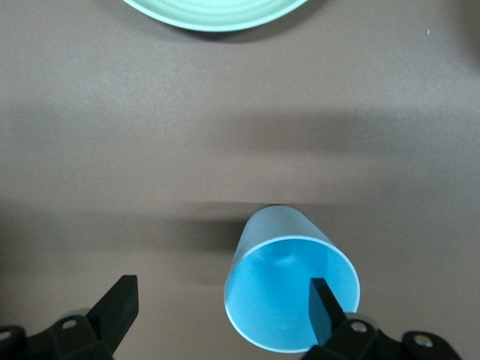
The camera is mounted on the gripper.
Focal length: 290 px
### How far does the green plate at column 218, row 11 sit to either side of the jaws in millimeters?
left: 6

